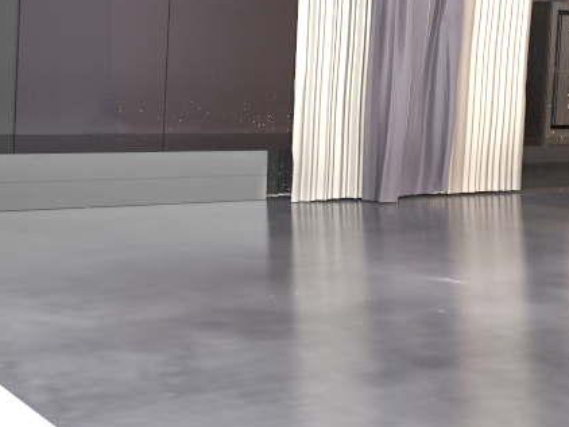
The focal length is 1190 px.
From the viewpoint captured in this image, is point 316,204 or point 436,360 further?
point 316,204

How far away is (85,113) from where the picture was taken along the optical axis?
300 inches

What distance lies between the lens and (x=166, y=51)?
786 centimetres

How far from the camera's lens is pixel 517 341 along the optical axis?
4.08 m

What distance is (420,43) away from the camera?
7338 millimetres

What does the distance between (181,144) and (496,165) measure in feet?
7.17

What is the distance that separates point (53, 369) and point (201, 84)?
183 inches

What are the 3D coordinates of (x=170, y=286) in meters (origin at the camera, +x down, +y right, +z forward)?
(0.28, -0.44, 4.74)

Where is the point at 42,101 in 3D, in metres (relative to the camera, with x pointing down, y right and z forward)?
(-0.69, -1.48, 7.46)

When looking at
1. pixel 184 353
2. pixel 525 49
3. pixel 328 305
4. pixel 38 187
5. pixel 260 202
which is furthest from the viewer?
pixel 525 49

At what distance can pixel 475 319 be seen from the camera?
4.38 meters

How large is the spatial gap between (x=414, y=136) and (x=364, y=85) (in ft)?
1.54

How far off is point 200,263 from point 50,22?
9.20ft

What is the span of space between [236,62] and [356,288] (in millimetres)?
3632

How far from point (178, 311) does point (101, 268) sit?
80 centimetres

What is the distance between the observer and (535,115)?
937 cm

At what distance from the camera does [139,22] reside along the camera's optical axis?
7.72 metres

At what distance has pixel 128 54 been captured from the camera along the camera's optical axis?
7.72 meters

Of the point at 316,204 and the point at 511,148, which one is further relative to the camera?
the point at 511,148

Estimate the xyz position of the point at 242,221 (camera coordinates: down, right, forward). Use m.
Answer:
(0.04, -0.22, 6.39)

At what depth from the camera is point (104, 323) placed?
4.12 meters

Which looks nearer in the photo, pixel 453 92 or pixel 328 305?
pixel 328 305

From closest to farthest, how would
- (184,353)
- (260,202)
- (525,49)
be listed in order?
(184,353) < (260,202) < (525,49)
